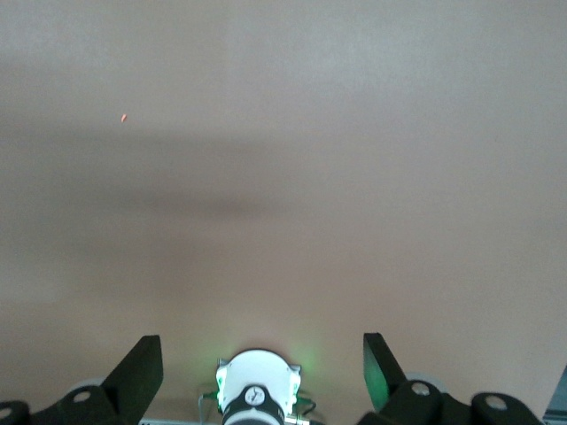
Q1. How far is it from pixel 426,312 over to pixel 227,126? Answer in cm.
A1. 55.3 cm

Q2. Depth order question: does pixel 233,258 come after pixel 314,19 going away from the camera? Answer yes or no.
A2. yes

Q3. Depth to pixel 303,37, please. Answer in cm.
A3. 55.1 cm

